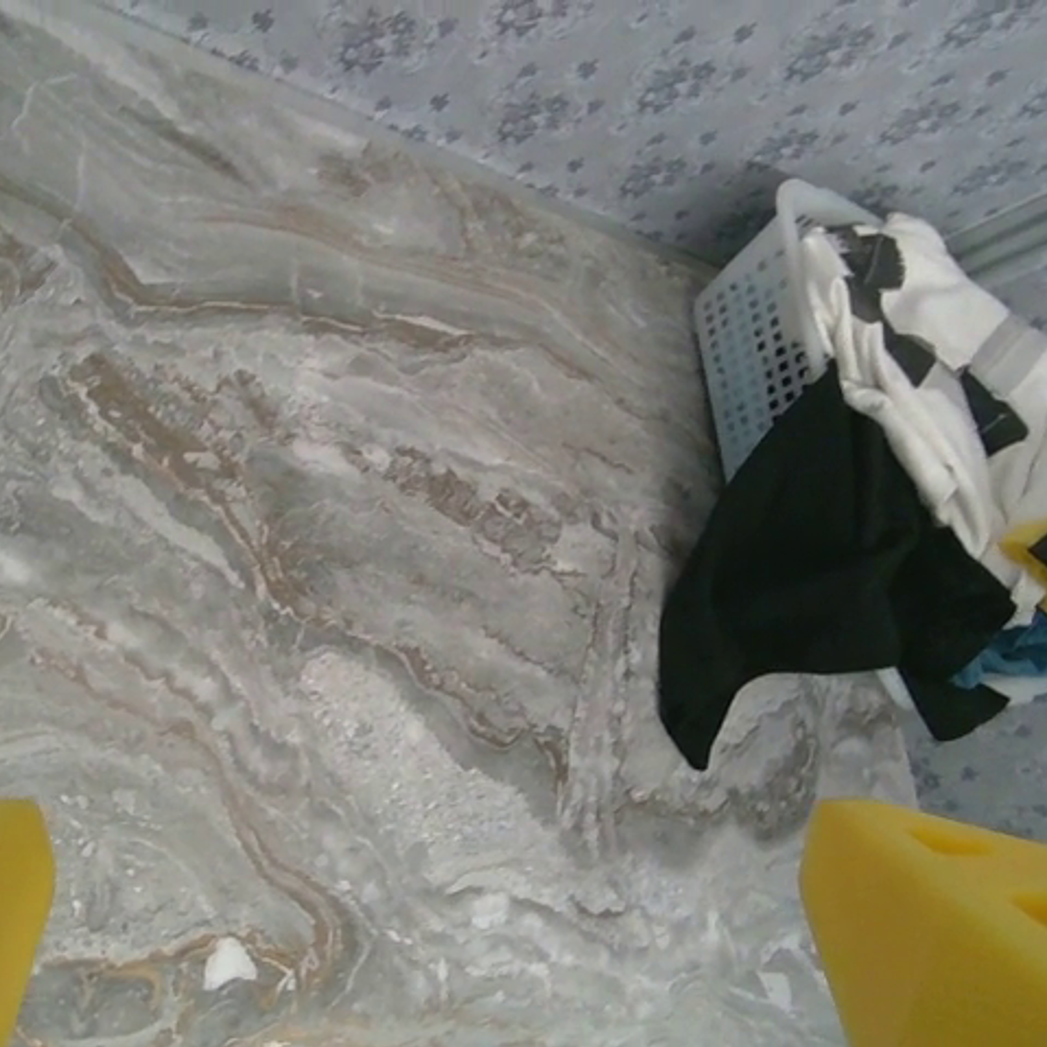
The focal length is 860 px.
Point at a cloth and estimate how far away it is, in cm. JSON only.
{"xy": [822, 569], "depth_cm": 49.8}
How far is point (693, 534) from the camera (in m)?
0.576
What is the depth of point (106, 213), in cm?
37.4
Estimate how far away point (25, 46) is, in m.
0.370
